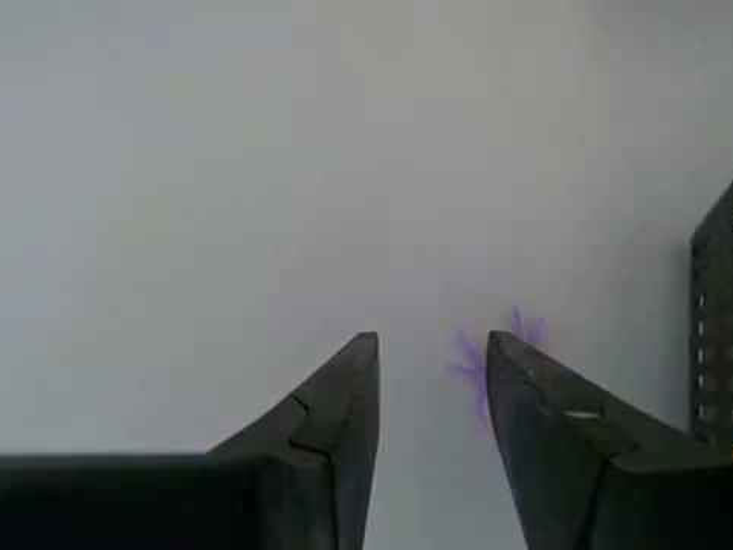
- distance from camera to the point at x=100, y=252: 16.4 centimetres
- the point at x=304, y=115 depth value: 16.3 centimetres
- the point at x=16, y=167–the point at x=686, y=236 distance: 21.8 centimetres
